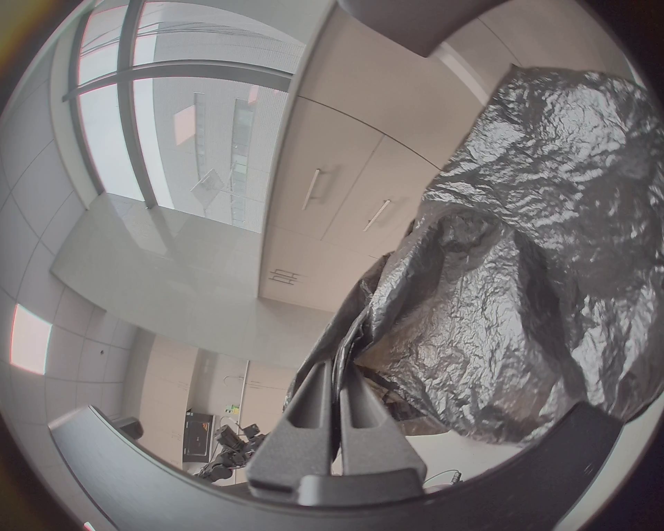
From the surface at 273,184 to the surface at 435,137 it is 0.459 m.
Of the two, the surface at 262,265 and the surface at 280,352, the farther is the surface at 280,352.
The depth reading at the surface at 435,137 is 0.341 m.
